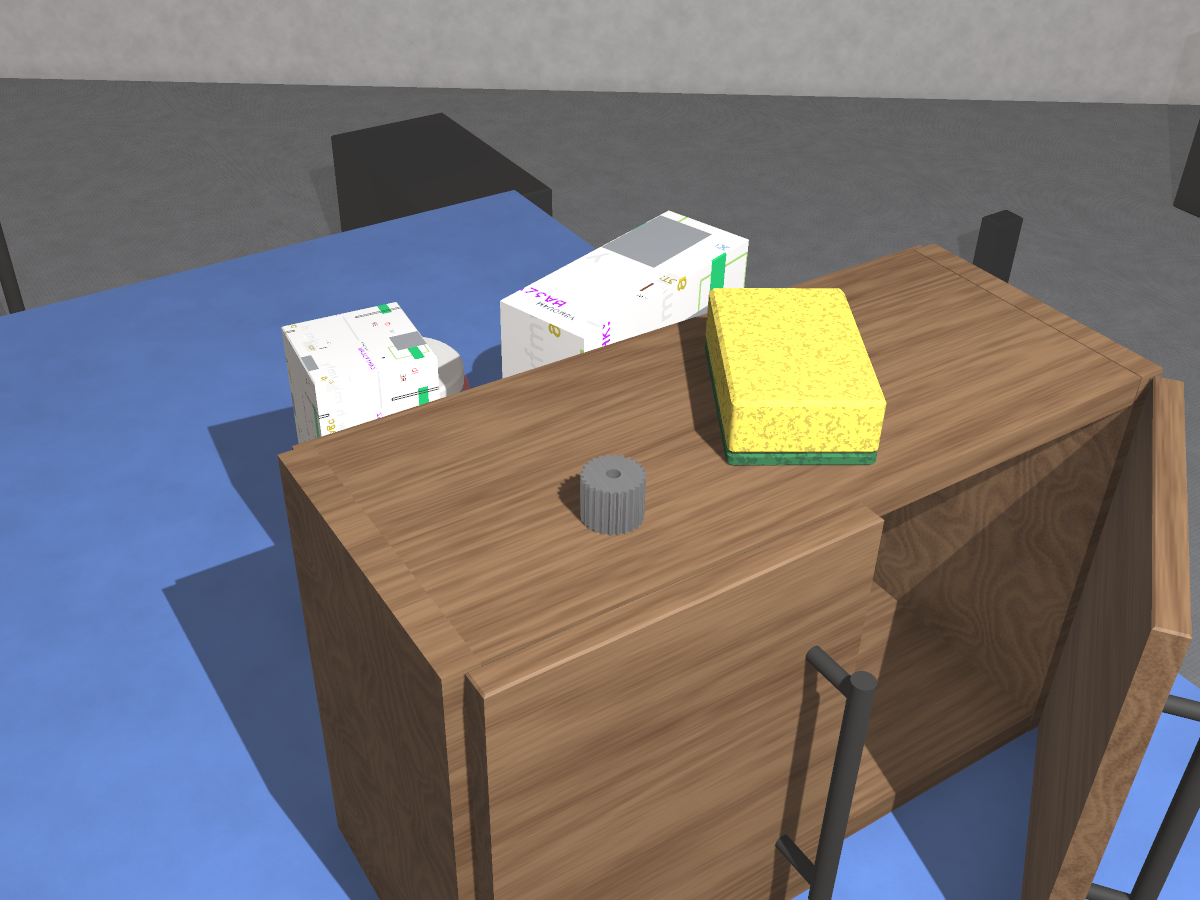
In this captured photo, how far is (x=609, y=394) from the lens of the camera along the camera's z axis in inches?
23.07

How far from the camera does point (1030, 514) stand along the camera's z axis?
2.287 feet

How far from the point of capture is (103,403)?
40.06 inches

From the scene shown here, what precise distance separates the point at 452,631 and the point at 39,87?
4017mm

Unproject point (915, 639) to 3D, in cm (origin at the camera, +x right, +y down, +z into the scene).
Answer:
(19.9, 11.9, 79.4)

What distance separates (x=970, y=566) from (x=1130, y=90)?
12.153 ft

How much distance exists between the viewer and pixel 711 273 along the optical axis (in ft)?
2.45

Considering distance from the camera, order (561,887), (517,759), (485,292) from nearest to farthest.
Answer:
(517,759)
(561,887)
(485,292)

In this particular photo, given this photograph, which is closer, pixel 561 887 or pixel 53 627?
pixel 561 887

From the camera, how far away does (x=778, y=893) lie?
2.110ft

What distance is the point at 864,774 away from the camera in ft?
2.32

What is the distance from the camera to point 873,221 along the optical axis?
3.25m

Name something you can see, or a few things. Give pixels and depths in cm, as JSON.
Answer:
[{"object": "gear", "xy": [612, 494], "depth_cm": 49.1}]

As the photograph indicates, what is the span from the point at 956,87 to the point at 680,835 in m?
3.79

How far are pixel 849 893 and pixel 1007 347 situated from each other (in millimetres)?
295

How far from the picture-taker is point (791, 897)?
0.65 meters

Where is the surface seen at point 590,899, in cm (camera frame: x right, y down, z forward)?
(-0.4, 19.3, 54.2)

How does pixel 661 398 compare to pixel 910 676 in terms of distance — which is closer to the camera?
pixel 661 398
